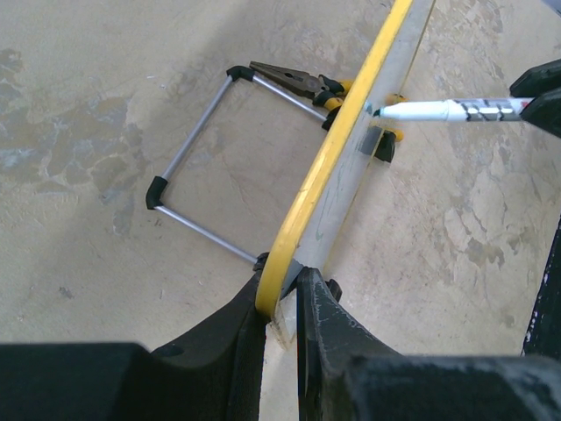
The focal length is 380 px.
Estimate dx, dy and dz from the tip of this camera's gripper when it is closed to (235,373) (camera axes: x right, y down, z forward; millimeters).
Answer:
(-11, 2, -83)

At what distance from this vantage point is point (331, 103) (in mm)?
358

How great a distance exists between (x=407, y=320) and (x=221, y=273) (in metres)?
0.169

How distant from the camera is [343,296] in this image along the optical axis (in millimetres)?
320

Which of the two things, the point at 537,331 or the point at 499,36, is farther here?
the point at 499,36

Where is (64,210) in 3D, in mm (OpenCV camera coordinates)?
(-157, 0, 286)

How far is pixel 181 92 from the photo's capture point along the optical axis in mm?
332

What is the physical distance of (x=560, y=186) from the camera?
419mm

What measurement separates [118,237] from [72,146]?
79 millimetres

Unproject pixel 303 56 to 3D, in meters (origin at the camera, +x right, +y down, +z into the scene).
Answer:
(0.024, -0.153, 0.375)

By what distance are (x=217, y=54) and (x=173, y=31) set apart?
44 mm

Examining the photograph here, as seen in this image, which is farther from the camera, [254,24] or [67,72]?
[254,24]

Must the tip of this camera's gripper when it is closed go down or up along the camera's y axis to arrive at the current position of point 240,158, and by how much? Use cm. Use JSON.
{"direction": "up", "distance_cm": 7.1}

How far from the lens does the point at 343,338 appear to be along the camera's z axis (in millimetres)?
84

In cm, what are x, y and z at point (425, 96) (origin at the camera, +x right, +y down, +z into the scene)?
(15.9, -12.4, 40.2)

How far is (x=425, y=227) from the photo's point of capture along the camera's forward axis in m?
0.358

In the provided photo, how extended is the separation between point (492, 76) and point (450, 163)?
14.6 centimetres

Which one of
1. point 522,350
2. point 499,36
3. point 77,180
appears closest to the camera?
point 77,180

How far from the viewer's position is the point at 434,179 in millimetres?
375

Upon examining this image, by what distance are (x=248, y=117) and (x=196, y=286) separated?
153 millimetres

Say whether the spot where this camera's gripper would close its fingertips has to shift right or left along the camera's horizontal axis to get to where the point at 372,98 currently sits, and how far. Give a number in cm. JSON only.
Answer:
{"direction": "right", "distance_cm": 2.9}

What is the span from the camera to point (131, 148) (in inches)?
12.18

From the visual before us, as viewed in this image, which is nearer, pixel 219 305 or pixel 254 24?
pixel 219 305

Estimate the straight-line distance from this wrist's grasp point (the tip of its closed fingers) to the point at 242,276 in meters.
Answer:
0.161

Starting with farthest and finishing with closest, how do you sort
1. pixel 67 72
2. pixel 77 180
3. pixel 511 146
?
pixel 511 146 > pixel 67 72 > pixel 77 180

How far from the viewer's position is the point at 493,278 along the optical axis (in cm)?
36.2

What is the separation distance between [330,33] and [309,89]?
8.6cm
